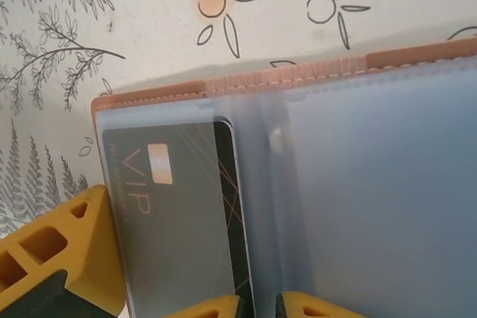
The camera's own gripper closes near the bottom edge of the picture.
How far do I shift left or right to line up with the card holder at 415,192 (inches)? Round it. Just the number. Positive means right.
1
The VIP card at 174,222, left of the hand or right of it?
left
